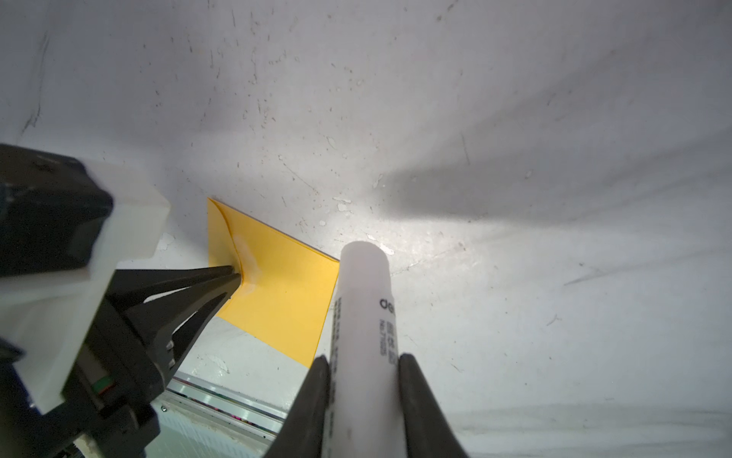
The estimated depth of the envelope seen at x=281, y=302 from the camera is 20.5 centimeters.
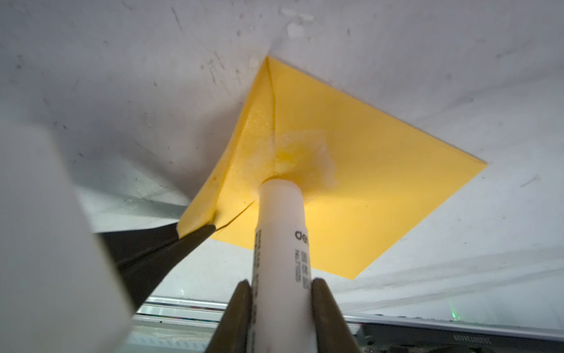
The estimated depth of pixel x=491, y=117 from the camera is 9.1 centimeters.
